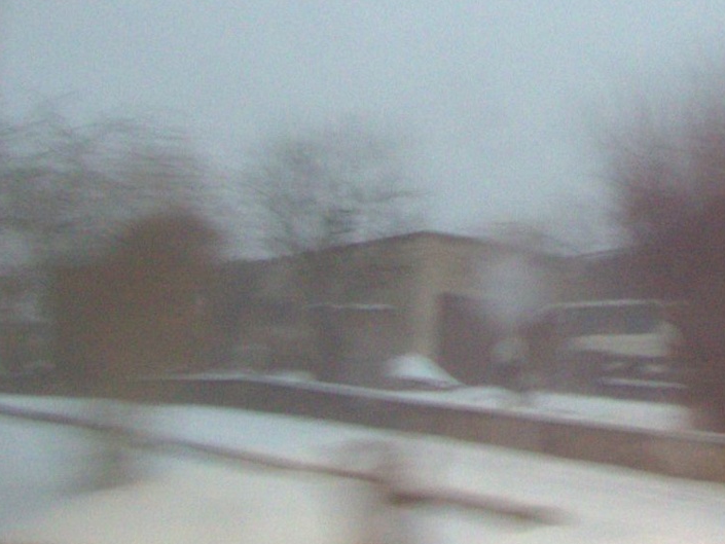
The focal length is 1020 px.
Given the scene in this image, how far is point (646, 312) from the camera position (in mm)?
9375

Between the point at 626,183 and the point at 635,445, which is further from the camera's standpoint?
the point at 626,183

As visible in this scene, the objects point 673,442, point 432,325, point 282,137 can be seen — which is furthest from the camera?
point 432,325

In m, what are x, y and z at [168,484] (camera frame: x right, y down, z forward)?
(-1.27, 1.38, 7.10)

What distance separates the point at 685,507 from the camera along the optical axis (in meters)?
6.93

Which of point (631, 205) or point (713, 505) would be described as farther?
point (631, 205)

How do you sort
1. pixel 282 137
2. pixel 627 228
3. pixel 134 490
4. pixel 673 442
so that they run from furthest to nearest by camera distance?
pixel 282 137 → pixel 627 228 → pixel 673 442 → pixel 134 490

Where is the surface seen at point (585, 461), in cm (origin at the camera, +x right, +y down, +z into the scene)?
(210, 171, 936)

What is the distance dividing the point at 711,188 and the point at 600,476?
8.79 ft

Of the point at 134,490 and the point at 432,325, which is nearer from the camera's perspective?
the point at 134,490

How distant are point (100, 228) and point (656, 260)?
5128mm

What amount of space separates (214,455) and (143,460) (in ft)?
1.90

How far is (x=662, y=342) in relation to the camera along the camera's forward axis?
30.7 ft

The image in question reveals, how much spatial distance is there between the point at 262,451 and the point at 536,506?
3.18 meters

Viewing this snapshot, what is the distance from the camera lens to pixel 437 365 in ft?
67.8

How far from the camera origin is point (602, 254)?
11482mm

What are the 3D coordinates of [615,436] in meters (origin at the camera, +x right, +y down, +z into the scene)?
(2.37, 1.48, 9.27)

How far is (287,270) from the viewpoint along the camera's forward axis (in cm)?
1391

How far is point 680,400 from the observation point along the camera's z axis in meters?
9.22

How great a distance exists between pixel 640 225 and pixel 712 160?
41.6 inches

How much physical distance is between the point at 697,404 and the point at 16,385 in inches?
228

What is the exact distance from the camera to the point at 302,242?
1355 cm

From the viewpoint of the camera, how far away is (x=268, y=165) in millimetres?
14011
